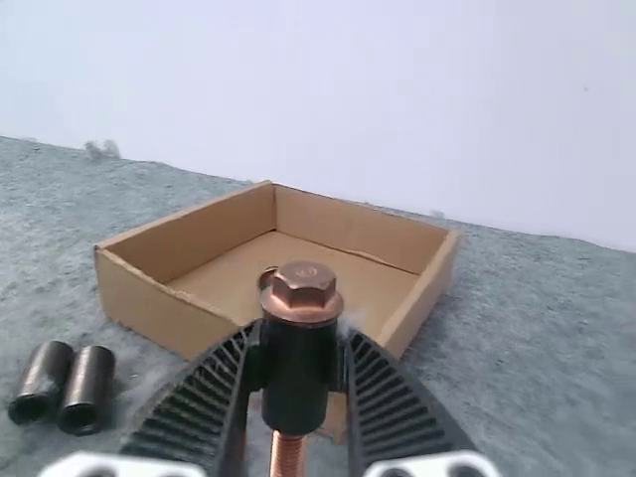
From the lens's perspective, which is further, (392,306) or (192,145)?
(192,145)

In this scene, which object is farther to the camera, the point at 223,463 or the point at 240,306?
the point at 240,306

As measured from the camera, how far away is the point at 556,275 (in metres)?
0.34

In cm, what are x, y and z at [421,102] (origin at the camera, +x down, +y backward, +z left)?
(-11.9, -39.3, -8.3)

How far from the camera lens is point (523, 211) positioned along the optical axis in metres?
0.40

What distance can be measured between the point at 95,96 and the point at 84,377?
39.2 centimetres

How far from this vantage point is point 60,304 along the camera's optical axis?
0.844 ft

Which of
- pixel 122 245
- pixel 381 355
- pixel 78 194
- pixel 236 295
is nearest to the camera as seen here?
pixel 381 355

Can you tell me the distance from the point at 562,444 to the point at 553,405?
0.89 inches

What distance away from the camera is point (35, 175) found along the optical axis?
1.432ft

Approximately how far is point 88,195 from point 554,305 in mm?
388

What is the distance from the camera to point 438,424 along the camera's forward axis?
0.08 meters

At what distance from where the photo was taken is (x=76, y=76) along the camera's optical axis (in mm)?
482

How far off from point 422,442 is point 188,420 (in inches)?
1.71

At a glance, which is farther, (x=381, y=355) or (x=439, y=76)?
(x=439, y=76)

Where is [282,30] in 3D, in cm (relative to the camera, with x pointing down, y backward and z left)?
(-18.7, -40.2, 4.0)

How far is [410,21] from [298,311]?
0.33 metres

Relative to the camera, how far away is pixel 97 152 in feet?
1.69

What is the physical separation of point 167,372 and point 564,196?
1.139ft

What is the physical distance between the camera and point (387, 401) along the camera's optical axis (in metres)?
0.09

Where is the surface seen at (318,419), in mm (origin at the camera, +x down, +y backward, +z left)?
(50, -123, 2)

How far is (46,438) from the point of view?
0.586 ft

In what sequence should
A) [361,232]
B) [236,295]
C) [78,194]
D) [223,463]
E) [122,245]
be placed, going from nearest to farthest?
[223,463] < [122,245] < [236,295] < [361,232] < [78,194]
